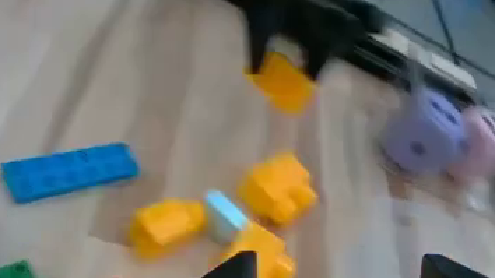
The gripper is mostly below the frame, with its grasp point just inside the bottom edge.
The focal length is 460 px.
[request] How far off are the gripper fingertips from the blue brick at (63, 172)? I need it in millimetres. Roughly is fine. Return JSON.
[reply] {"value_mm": 308}
